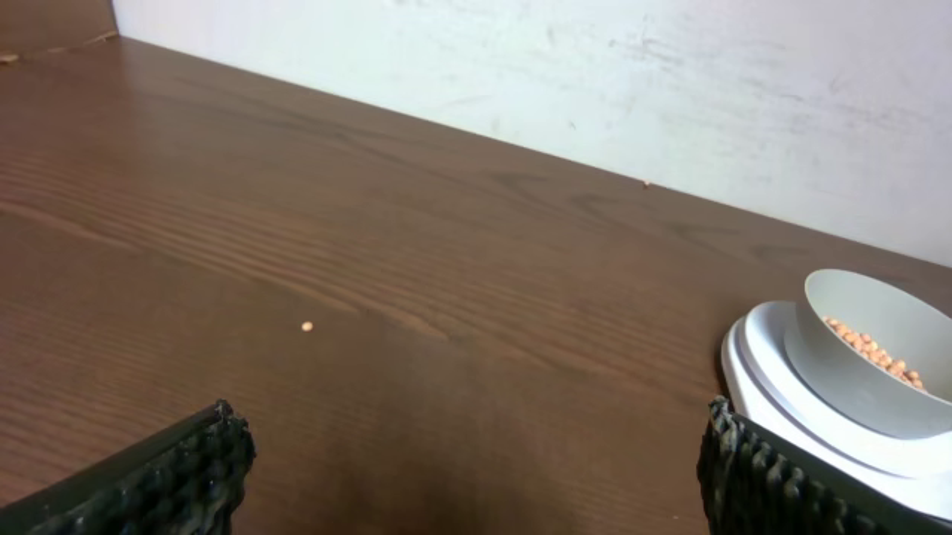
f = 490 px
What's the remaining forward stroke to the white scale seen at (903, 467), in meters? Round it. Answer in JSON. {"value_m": 0.13}
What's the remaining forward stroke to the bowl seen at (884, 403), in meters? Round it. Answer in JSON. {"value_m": 0.14}
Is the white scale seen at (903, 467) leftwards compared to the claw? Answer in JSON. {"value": false}
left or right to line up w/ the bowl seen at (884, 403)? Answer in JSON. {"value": "right"}
